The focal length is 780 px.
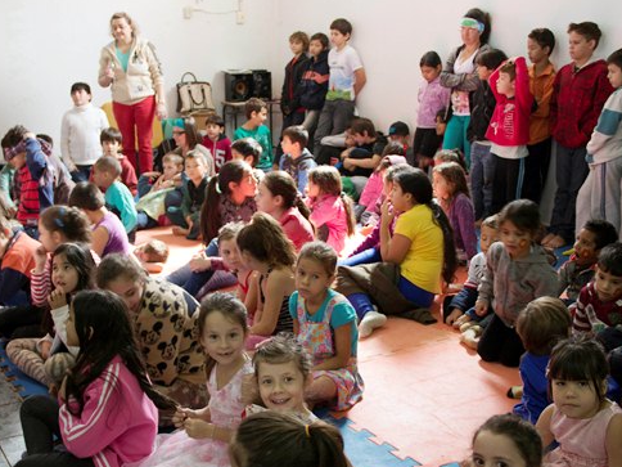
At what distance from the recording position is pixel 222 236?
176 inches

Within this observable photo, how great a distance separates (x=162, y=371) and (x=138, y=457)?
64 centimetres

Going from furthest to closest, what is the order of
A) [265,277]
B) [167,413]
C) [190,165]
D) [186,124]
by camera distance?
[186,124] > [190,165] > [265,277] > [167,413]

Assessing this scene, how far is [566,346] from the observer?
2624 mm

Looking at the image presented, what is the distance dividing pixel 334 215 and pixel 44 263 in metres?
2.14

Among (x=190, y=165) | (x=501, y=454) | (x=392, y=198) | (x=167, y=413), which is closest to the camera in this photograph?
(x=501, y=454)

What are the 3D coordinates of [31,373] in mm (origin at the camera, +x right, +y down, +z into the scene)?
(-1455, 729, 4030)

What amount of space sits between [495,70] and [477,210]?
127cm

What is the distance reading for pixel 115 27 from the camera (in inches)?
328

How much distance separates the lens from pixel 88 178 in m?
8.35

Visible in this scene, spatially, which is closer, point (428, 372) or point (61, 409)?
point (61, 409)

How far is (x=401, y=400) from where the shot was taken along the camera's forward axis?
381 centimetres

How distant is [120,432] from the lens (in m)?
2.90

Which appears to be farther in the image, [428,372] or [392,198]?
[392,198]

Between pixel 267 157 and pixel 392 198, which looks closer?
pixel 392 198

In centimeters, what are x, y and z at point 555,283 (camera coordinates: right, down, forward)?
(127, 26, 410)

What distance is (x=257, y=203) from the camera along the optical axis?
5.38 metres

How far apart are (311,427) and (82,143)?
23.2 feet

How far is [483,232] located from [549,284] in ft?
2.31

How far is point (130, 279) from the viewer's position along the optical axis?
3448mm

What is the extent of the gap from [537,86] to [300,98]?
12.0ft

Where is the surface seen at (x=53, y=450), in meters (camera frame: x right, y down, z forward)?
(-1.02, 0.86, 3.05)

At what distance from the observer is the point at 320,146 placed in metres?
8.98
